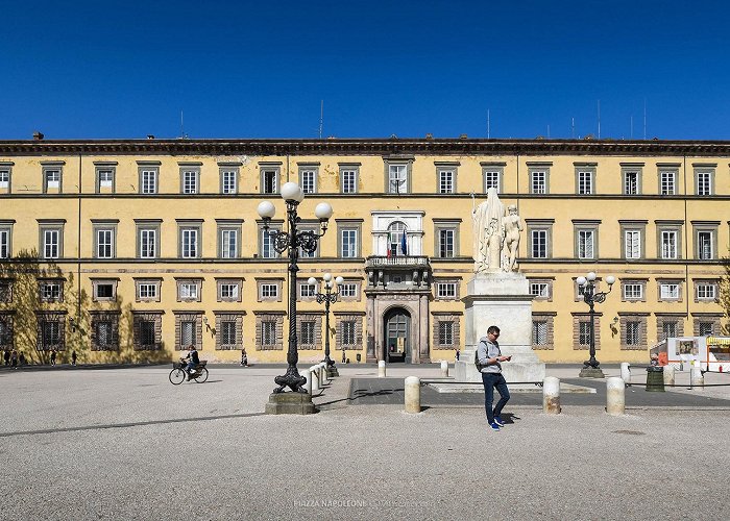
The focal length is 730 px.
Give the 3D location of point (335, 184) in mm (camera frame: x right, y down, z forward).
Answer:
(-2044, -5200, 50250)

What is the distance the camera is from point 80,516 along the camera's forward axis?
6664mm

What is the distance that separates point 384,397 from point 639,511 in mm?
12695

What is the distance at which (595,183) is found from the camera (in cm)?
5034

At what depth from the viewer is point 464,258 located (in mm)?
49250

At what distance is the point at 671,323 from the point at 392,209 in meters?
20.4

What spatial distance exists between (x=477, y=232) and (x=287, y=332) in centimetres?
2905

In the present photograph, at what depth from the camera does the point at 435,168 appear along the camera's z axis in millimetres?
50344

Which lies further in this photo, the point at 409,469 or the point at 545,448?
the point at 545,448

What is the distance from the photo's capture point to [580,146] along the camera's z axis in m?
50.0

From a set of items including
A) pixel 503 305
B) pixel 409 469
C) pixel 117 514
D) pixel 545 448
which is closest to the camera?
pixel 117 514

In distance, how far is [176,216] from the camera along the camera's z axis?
164ft

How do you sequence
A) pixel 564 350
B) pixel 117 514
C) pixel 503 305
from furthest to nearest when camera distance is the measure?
pixel 564 350 > pixel 503 305 > pixel 117 514

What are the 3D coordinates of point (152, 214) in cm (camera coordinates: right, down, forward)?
(-1452, -318, 5000)

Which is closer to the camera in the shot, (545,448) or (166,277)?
(545,448)

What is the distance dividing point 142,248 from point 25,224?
8179mm

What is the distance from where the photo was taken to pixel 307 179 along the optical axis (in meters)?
50.4

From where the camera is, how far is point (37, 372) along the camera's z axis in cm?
3884

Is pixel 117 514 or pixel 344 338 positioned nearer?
pixel 117 514

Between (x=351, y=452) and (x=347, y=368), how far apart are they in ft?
105

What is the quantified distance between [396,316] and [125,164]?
2140 centimetres

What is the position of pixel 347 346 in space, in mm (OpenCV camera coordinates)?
(-1155, 5774, 49031)

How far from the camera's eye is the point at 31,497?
7371 millimetres
